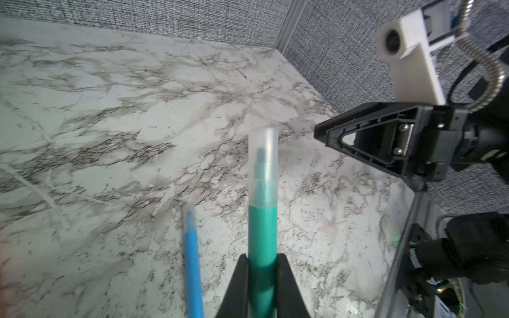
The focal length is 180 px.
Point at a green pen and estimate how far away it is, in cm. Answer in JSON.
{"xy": [262, 148], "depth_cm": 8.2}
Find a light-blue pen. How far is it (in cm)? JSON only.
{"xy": [193, 281], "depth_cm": 19.3}
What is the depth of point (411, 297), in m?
0.311
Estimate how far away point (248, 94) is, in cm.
46.2
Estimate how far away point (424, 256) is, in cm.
35.5
